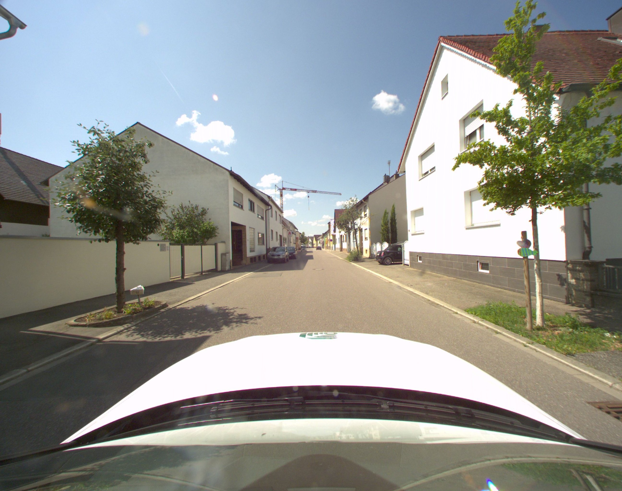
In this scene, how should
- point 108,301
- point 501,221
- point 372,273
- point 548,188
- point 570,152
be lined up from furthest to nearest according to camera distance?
point 372,273 → point 501,221 → point 108,301 → point 548,188 → point 570,152

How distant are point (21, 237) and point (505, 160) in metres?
10.1

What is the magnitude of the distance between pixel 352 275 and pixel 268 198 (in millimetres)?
19380

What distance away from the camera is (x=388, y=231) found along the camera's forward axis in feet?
75.6

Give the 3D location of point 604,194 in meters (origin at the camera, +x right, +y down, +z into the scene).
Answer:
(6.65, -1.12, 5.35)

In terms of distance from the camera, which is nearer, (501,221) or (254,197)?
(501,221)

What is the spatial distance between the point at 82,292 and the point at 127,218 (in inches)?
133

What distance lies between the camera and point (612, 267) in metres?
4.95

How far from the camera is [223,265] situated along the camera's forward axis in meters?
15.2

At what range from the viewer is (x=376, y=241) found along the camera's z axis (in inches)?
1008

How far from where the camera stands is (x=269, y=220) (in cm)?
2791

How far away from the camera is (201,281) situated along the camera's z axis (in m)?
10.6

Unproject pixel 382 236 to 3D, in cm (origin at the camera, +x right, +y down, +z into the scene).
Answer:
(704, -78, 2444)

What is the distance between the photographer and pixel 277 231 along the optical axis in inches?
1343

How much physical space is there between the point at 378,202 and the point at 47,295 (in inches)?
974

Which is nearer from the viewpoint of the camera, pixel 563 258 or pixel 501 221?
pixel 563 258

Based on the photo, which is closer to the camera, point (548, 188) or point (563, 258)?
point (548, 188)

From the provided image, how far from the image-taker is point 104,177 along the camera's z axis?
5.02 metres

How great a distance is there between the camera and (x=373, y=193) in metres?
25.6

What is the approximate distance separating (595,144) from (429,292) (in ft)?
16.0

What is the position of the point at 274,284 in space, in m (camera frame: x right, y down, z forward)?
(-1.66, 1.61, 9.45)

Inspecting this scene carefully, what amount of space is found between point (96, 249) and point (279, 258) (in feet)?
50.5

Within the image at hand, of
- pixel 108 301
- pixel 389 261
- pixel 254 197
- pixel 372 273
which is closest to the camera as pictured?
pixel 108 301
